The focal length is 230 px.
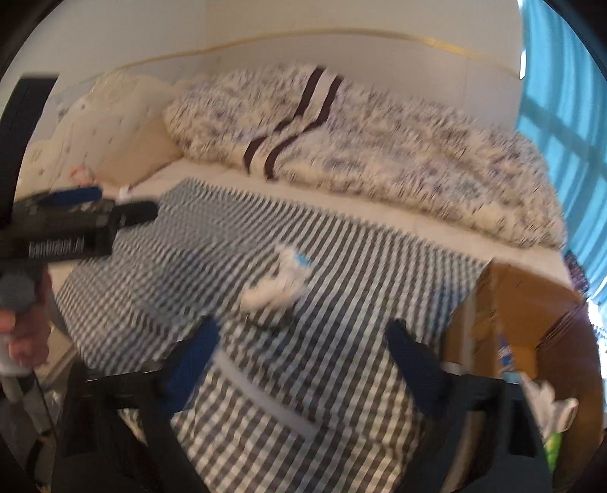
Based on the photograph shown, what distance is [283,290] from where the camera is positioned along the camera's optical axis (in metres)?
0.323

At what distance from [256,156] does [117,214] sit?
0.641m

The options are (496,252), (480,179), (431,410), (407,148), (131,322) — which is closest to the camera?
(431,410)

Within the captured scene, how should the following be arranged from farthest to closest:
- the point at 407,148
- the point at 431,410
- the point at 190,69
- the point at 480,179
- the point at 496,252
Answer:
1. the point at 190,69
2. the point at 407,148
3. the point at 480,179
4. the point at 496,252
5. the point at 431,410

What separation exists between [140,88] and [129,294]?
1331mm

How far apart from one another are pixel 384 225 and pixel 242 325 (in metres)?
0.350

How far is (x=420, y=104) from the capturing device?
0.695 metres

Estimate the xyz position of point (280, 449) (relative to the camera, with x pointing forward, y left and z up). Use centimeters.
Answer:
(19.1, 2.5, -21.4)

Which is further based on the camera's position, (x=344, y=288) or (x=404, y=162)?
(x=404, y=162)

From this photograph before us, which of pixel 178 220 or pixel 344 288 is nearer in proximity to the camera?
pixel 344 288

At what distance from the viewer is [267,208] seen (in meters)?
0.550

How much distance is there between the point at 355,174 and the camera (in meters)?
0.560

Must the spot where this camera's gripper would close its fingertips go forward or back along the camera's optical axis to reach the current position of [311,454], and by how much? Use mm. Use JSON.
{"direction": "forward", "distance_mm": 59}

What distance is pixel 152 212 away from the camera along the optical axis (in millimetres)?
137

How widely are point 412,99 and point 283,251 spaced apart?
868 millimetres

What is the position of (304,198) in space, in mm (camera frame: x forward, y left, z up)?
(587, -4, 144)

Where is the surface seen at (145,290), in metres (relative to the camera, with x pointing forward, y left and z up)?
(0.366, 0.297, -0.067)

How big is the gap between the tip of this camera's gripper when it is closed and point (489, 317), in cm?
17.1

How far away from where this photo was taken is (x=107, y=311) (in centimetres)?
31.9

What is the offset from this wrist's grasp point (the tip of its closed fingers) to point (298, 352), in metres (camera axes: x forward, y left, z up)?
(0.166, 0.007, -0.094)

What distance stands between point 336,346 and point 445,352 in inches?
6.04

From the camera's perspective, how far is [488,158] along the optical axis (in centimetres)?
51.0

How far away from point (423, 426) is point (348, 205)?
1.599ft

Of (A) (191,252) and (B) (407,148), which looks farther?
(B) (407,148)

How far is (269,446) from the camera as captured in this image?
0.193 m

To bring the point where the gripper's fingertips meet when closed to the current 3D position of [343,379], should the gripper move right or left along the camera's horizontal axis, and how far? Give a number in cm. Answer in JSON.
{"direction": "right", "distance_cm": 5.0}

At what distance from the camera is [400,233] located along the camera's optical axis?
464 mm
